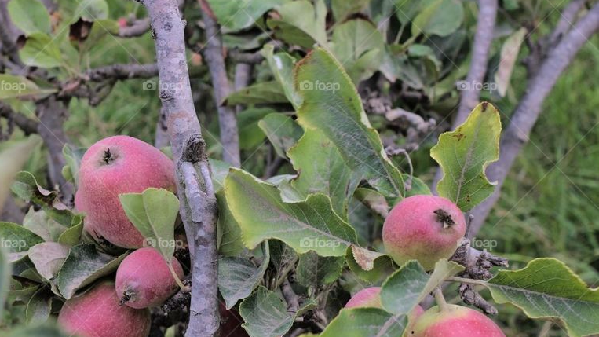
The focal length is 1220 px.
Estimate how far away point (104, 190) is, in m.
0.55
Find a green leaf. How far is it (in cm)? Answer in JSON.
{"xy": [344, 120], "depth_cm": 55.5}
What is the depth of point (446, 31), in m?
0.77
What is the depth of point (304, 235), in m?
0.52
